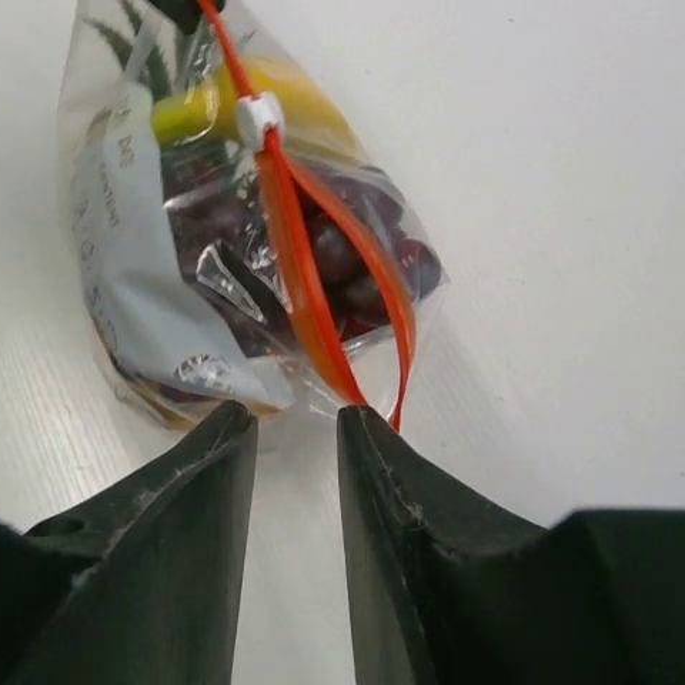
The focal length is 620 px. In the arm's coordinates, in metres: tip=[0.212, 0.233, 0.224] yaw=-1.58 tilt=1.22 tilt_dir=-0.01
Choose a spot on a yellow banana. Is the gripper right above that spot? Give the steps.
Yellow banana: pixel (194, 113)
Spot straight below the gripper: (294, 499)
Offset right in the picture: about -0.033 m
Offset up in the picture: about 0.100 m
Picture right, in the arm's axes = (cos(yaw), sin(yaw)) = (cos(-1.58), sin(-1.58)) = (-0.009, -1.000)
Picture up, in the arm's axes = (-sin(yaw), cos(yaw)) = (1.000, -0.009)
Move = offset right * picture right + offset up * picture up = -0.033 * (-0.009, -1.000) + 0.100 * (1.000, -0.009) = (0.100, 0.032) m
New position = tip + move = (0.212, 0.233) + (0.100, 0.032) = (0.312, 0.265) m
Distance to move = sqrt(0.100^2 + 0.032^2) = 0.105 m
Lined up (within 0.02 m)? 0.105 >= 0.02, so no
